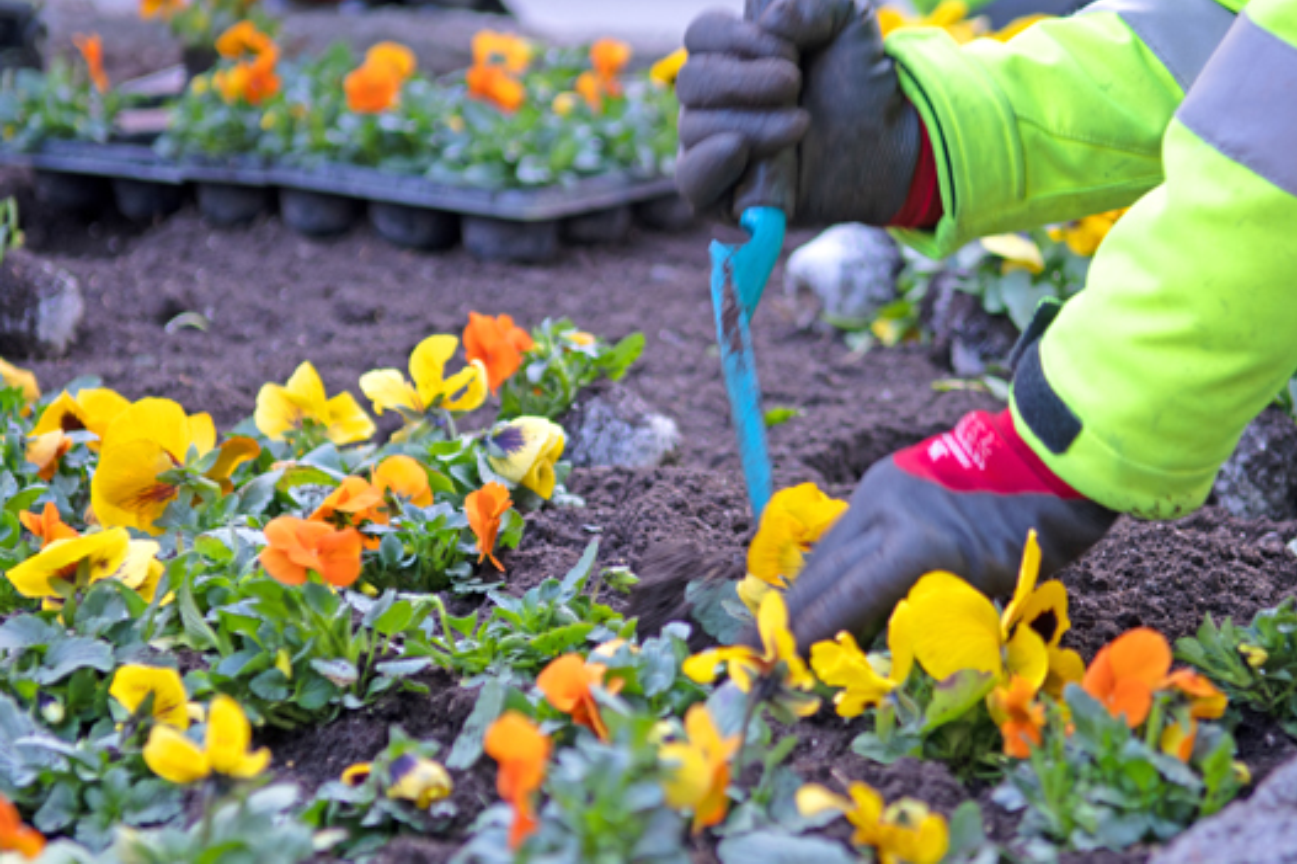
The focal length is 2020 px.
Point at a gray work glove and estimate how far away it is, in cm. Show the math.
Pixel: (798, 107)
Endpoints: (685, 43), (914, 163)
Apparent span = sqrt((914 - 685)**2 + (163 - 43)**2) = 259 px
Real span ~ 9.7 cm
Distance from the camera = focal length * real span / apparent span = 2020 * 9.7 / 259 = 75.7 cm
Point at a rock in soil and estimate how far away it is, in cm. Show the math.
Pixel: (1271, 471)
Endpoints: (1244, 518), (1295, 424)
Apparent span = sqrt((1295 - 1244)**2 + (518 - 424)**2) = 107 px
Real span ~ 5.1 cm
Distance from the camera = focal length * real span / apparent span = 2020 * 5.1 / 107 = 96.3 cm
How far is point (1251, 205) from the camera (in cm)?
64.1
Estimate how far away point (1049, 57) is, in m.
0.832
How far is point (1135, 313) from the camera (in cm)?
65.4
